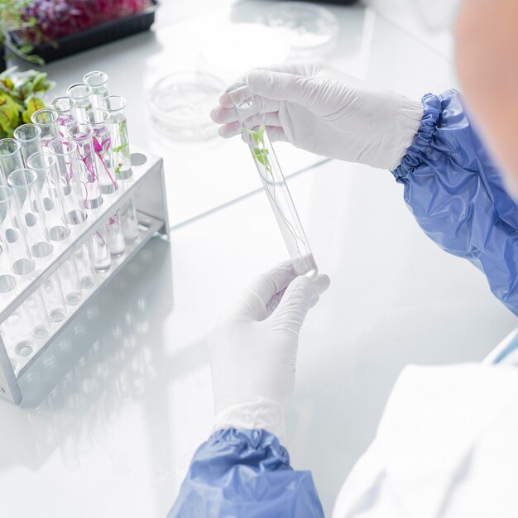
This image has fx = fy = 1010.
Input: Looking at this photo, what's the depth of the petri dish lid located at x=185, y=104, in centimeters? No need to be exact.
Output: Around 103 cm
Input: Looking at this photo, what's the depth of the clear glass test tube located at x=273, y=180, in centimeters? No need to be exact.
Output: Around 82 cm
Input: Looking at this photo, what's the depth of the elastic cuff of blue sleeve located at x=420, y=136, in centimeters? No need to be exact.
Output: Around 85 cm
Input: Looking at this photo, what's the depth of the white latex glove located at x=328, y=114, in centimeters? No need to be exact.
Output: Around 85 cm
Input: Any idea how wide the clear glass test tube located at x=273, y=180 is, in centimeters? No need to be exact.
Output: Around 2 cm
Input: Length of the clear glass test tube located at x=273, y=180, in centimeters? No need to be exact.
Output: Around 17 cm
